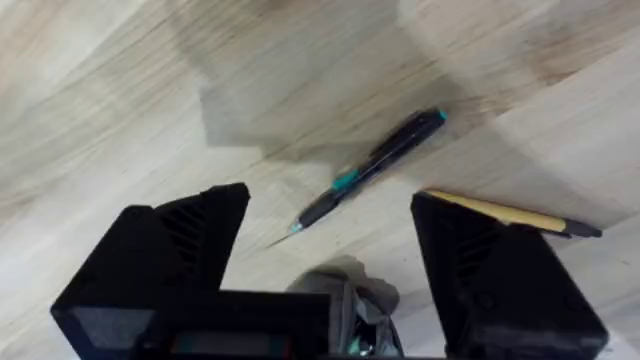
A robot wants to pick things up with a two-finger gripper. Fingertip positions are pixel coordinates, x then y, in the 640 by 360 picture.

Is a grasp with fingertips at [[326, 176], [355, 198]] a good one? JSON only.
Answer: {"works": true}

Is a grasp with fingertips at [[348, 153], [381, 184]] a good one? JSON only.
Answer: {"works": true}

